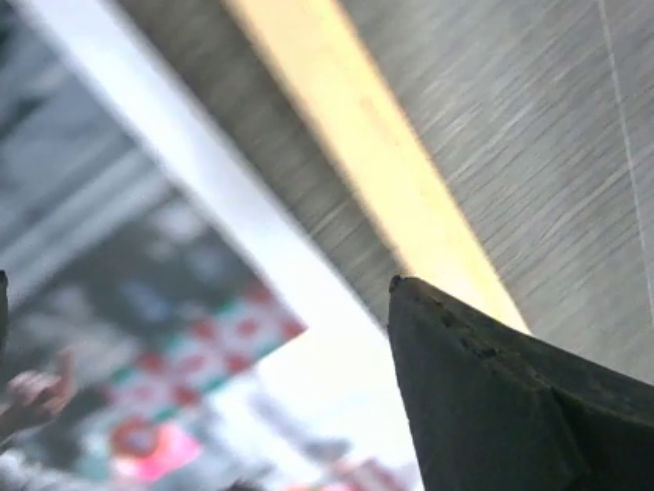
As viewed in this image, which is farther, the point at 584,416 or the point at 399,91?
the point at 399,91

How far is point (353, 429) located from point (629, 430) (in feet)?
0.573

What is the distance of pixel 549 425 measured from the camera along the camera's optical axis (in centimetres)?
8.6

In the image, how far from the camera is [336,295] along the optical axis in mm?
212

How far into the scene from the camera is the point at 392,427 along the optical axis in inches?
9.49

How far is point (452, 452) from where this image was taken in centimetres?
11.8

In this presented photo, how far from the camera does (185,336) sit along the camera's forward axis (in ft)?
0.694

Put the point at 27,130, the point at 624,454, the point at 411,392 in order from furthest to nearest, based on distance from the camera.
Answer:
the point at 27,130, the point at 411,392, the point at 624,454

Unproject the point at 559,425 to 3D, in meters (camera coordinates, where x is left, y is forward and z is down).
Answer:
(-0.026, 0.084, 0.020)

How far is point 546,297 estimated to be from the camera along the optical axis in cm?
22.7

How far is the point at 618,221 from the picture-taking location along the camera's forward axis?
8.55 inches

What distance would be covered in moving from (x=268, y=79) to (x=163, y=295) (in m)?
0.073

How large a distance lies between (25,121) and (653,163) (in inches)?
6.94

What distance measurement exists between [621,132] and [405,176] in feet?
0.200

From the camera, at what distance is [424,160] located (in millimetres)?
195

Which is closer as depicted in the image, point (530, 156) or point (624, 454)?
point (624, 454)

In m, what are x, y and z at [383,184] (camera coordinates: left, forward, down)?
(-0.015, 0.196, -0.017)

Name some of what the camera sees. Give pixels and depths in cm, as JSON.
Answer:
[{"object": "strip", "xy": [327, 71], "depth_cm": 17.8}]
